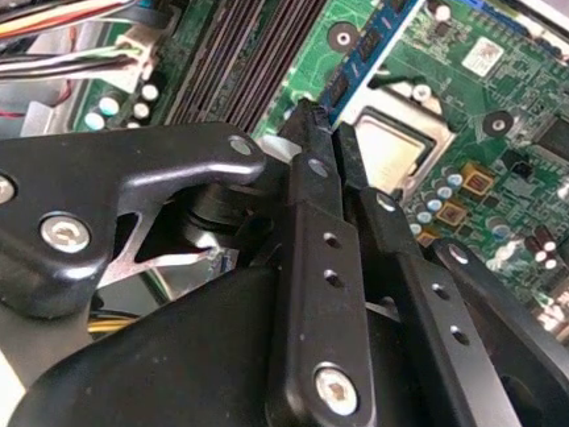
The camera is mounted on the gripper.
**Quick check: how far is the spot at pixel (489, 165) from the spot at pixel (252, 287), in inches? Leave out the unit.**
7

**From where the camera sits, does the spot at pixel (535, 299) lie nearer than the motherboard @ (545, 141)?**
no

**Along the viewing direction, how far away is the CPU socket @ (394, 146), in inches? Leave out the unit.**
8

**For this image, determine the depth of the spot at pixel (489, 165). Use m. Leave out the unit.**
0.23

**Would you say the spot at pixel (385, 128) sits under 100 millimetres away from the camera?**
no

